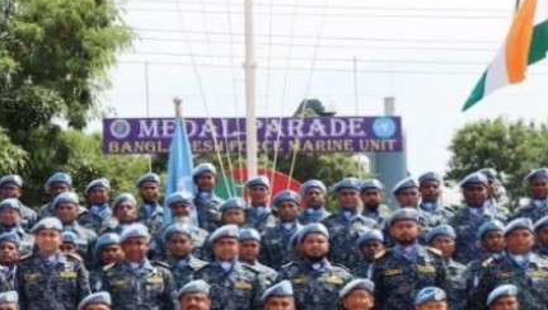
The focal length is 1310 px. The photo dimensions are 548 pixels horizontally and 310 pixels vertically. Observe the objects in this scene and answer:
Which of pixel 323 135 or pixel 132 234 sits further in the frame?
pixel 323 135

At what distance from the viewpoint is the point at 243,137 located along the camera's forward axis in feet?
112

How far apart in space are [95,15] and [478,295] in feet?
36.9

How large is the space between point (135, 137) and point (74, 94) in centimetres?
1405

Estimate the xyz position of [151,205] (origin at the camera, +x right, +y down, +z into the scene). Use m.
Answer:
(-1.05, 0.43, 11.16)

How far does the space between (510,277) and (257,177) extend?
3.02 m

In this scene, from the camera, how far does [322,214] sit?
1043 centimetres

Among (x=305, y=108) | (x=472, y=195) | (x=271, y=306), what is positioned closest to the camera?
(x=271, y=306)

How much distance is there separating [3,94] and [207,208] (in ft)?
27.1

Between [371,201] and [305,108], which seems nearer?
[371,201]

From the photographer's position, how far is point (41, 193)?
19.2 m

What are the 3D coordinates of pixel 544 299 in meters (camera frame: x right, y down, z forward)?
(1.84, 0.99, 9.05)

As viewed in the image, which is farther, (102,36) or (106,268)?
(102,36)

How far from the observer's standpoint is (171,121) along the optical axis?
3337cm

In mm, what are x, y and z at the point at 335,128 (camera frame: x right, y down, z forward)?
(1626, -695, 35190)

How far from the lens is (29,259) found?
29.4 feet

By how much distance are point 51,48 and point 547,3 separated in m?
8.39

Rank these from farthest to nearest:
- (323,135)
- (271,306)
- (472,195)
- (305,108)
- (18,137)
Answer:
(305,108) → (323,135) → (18,137) → (472,195) → (271,306)

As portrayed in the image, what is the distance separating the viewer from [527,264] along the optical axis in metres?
9.05

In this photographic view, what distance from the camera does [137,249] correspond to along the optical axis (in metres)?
8.97

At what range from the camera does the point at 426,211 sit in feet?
34.8

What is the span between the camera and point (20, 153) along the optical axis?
18.2 metres

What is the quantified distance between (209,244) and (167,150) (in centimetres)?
2327
